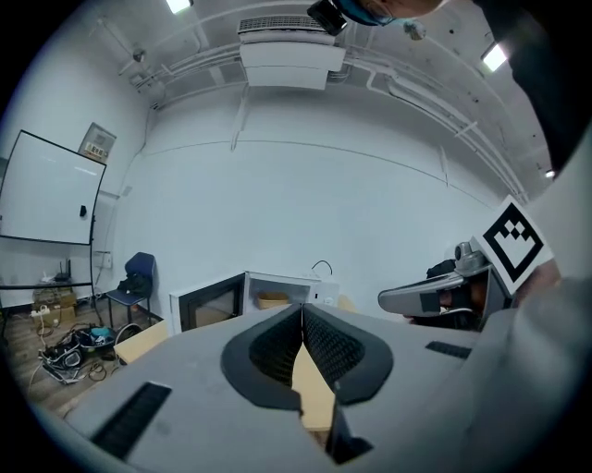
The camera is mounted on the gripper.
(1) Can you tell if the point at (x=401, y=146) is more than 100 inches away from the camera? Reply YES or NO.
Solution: NO
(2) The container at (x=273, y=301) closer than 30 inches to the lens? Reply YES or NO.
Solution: YES
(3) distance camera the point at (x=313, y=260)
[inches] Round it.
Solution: 45 inches
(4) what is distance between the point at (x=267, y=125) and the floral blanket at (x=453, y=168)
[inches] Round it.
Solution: I don't see any floral blanket in this image.
